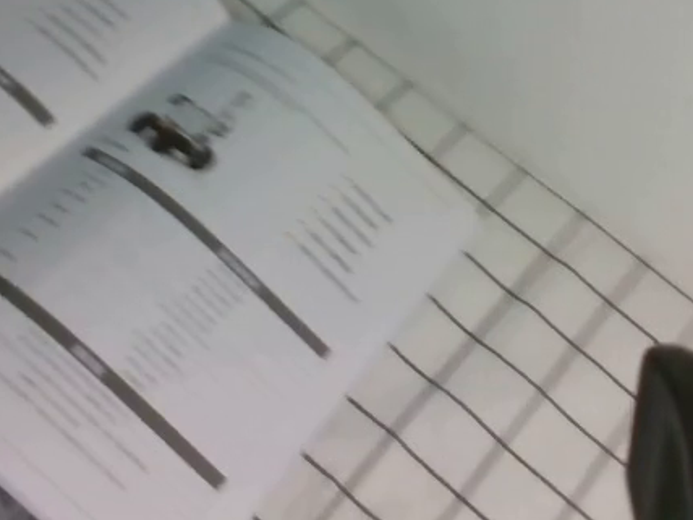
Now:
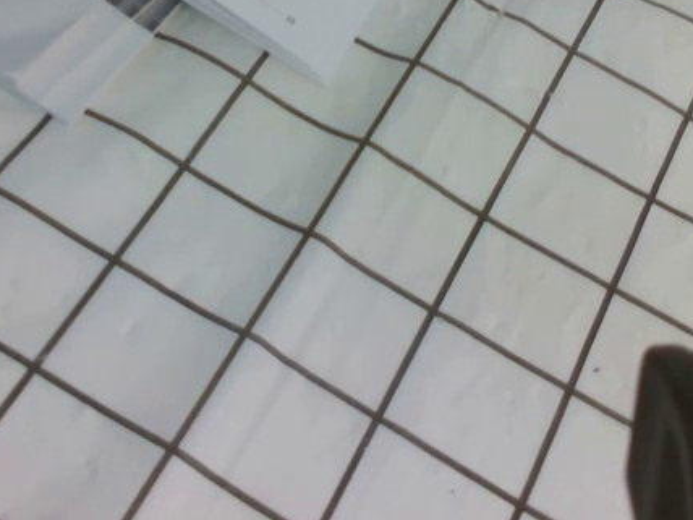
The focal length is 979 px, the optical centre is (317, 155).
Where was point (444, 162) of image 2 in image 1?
out of view
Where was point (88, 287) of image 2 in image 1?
out of view
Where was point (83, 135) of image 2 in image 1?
out of view
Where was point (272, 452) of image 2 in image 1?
out of view
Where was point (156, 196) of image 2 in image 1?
out of view
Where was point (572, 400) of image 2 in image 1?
out of view
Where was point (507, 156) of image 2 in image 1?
out of view
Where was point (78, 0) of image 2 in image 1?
out of view
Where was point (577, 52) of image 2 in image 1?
out of view
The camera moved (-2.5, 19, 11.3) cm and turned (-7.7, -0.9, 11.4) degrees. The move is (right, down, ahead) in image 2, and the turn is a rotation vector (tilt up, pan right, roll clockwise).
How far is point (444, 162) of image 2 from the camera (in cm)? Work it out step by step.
Match in image 1: out of view, so can't triangulate
Depth by eye ~ 35.0 cm
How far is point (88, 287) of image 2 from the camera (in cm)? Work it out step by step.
Match in image 1: out of view, so can't triangulate
Depth by eye ~ 31.1 cm
